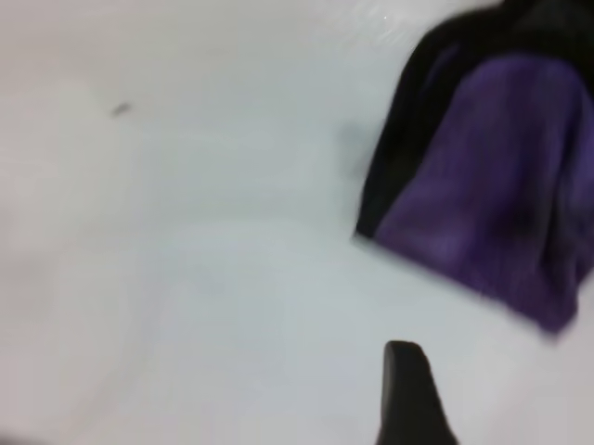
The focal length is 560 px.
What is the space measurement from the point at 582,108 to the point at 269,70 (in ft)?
0.378

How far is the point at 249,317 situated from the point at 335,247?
0.202ft

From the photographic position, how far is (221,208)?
259mm

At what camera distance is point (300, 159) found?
24.1 centimetres

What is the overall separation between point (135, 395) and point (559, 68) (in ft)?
0.883

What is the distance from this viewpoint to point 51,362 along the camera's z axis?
32.6 cm

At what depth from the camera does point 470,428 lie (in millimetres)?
293

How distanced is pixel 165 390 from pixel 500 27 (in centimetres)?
24.8

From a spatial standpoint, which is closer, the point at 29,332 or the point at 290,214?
the point at 290,214

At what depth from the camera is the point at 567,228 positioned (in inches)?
8.53

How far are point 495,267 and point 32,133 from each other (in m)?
0.210

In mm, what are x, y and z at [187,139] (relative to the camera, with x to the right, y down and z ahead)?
(-46, -38, 246)

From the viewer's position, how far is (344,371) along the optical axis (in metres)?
0.290

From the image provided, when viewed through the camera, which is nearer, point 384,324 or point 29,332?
point 384,324

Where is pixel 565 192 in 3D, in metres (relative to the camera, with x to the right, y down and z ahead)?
(0.101, -0.013, 0.211)

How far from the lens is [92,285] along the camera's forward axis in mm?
294

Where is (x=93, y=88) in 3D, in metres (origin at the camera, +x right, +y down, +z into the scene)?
(-0.085, -0.059, 0.243)

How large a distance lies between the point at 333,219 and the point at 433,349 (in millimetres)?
83

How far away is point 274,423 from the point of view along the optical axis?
1.037 feet

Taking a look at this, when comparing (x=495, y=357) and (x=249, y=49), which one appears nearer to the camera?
(x=249, y=49)

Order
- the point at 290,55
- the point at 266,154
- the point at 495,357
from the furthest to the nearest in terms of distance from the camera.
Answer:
the point at 495,357 → the point at 266,154 → the point at 290,55

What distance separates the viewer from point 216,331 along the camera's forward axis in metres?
0.293

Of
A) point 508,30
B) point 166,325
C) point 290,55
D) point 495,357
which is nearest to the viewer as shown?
point 508,30
